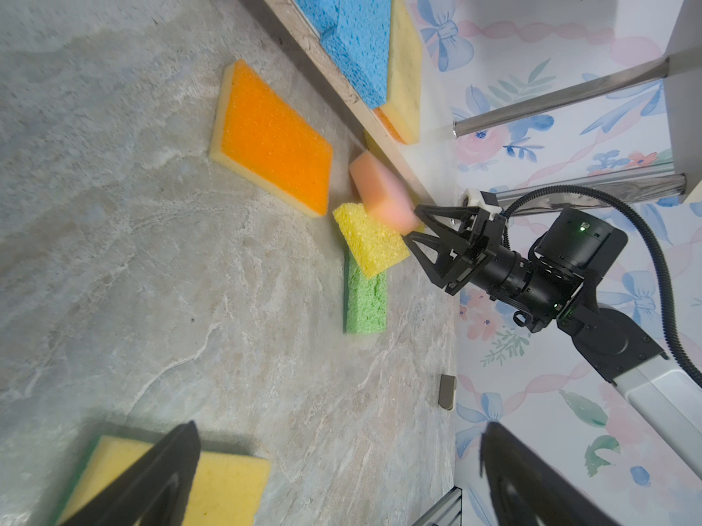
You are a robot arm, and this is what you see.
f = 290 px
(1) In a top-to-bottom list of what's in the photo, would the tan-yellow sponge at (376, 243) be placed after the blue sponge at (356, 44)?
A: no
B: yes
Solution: B
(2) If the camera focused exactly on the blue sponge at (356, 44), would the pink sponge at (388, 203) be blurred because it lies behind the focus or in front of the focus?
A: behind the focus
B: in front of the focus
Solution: A
